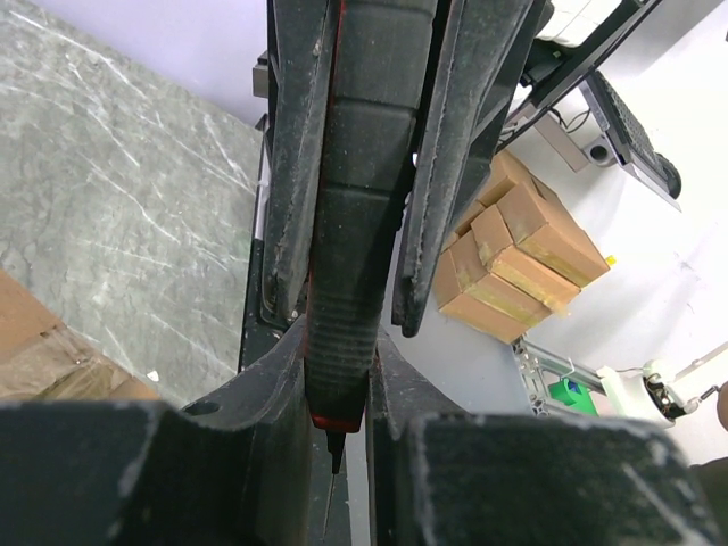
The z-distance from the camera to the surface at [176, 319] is 408 mm.
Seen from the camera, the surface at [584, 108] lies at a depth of 721 mm.
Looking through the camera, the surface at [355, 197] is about 88 mm away.
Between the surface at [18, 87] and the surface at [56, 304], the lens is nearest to the surface at [56, 304].
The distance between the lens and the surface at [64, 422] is 33 mm.
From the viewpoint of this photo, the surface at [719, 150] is 962 mm away.
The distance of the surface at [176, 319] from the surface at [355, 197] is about 366 mm.
